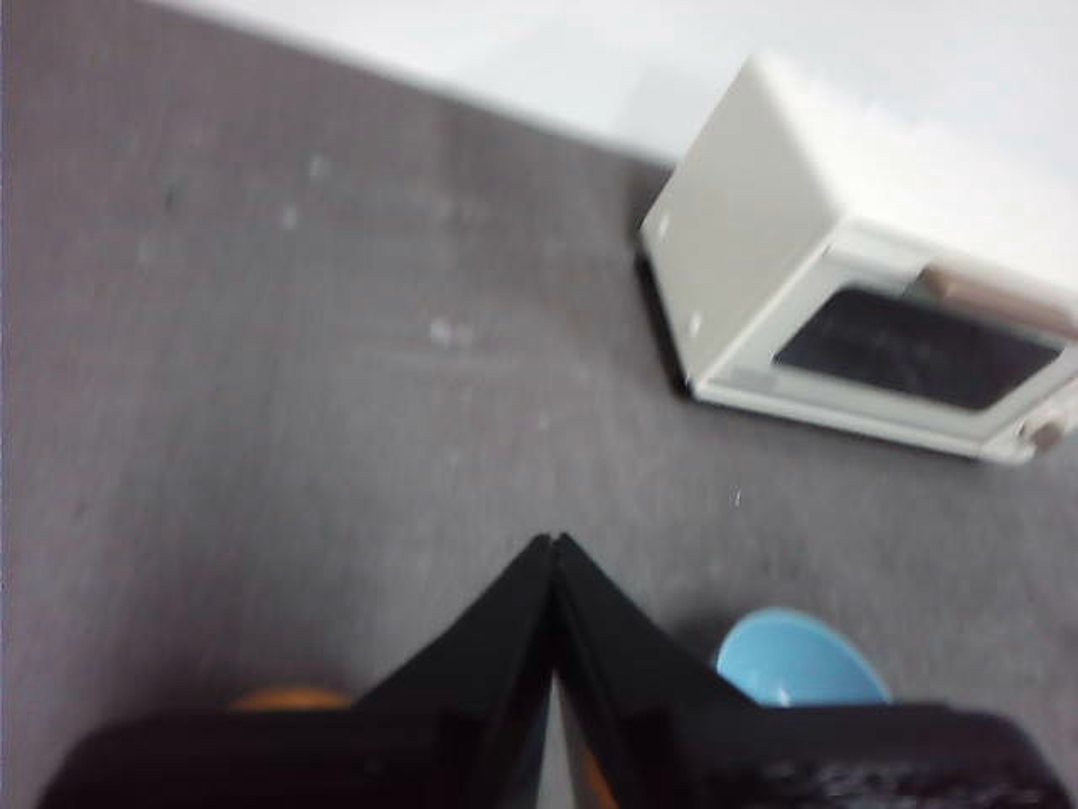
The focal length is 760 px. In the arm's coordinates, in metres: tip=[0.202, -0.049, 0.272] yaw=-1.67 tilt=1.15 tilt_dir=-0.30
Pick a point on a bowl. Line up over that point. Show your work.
Bowl: pixel (800, 663)
Going straight down, the gripper lands: below the picture
Gap right in the picture ~ 0.256 m
Gap up in the picture ~ 0.130 m
Picture right, in the arm's axes = (cos(yaw), sin(yaw)) = (cos(-1.67), sin(-1.67)) = (-0.099, -0.995)
Picture up, in the arm's axes = (-sin(yaw), cos(yaw)) = (0.995, -0.099)
Move = gap right * picture right + gap up * picture up = 0.256 * (-0.099, -0.995) + 0.130 * (0.995, -0.099) = (0.104, -0.268) m
Target = tip + move = (0.202, -0.049) + (0.104, -0.268) = (0.306, -0.317) m
Distance to move = sqrt(0.104**2 + (-0.268)**2) = 0.287 m
Lined up already (within 0.02 m)? 0.287 >= 0.02, so no
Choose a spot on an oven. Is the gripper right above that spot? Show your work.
Oven: pixel (859, 287)
Going straight down, the gripper lands: below the picture
Gap right in the picture ~ 0.262 m
Gap up in the picture ~ 0.332 m
Picture right, in the arm's axes = (cos(yaw), sin(yaw)) = (cos(-1.67), sin(-1.67)) = (-0.099, -0.995)
Picture up, in the arm's axes = (-sin(yaw), cos(yaw)) = (0.995, -0.099)
Move = gap right * picture right + gap up * picture up = 0.262 * (-0.099, -0.995) + 0.332 * (0.995, -0.099) = (0.304, -0.294) m
Target = tip + move = (0.202, -0.049) + (0.304, -0.294) = (0.506, -0.343) m
Distance to move = sqrt(0.304**2 + (-0.294)**2) = 0.423 m
Lined up (within 0.02 m)? 0.423 >= 0.02, so no
